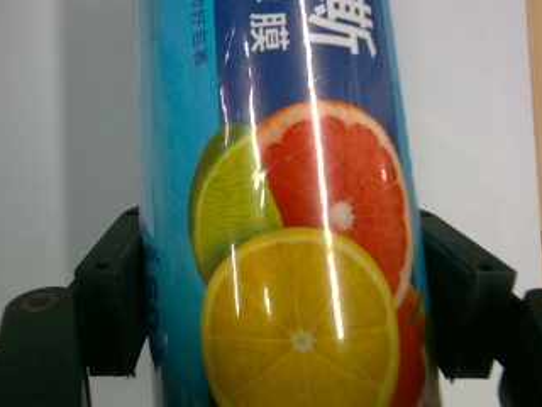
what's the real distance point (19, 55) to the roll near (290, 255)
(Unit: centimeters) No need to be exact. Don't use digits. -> twenty centimetres
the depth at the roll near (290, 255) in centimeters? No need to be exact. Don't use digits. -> six centimetres
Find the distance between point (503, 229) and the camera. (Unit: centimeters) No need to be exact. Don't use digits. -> thirty-three centimetres
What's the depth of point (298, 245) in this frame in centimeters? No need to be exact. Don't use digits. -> six centimetres
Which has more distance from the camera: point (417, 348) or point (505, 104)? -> point (505, 104)
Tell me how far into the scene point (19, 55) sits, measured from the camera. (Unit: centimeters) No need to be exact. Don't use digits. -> eighteen centimetres
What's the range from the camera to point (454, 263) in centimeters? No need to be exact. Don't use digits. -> eight centimetres
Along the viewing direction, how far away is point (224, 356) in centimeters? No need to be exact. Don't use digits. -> six centimetres
